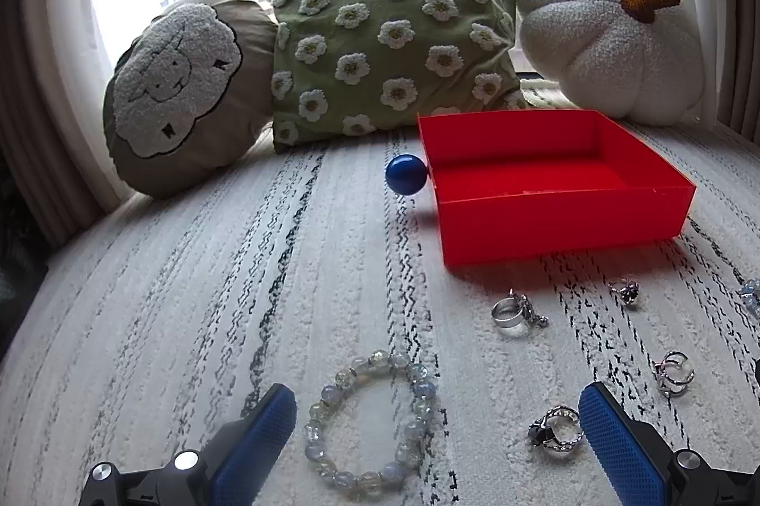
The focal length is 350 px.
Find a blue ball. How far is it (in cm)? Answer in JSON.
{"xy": [406, 172], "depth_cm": 26.1}
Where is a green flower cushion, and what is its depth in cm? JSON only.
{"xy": [389, 29], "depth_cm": 35.4}
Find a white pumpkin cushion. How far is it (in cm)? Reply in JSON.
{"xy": [610, 36], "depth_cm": 34.8}
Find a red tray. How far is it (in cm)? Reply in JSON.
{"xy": [554, 237], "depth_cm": 22.2}
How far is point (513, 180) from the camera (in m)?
0.310
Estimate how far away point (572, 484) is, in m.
0.129
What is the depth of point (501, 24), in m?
0.384
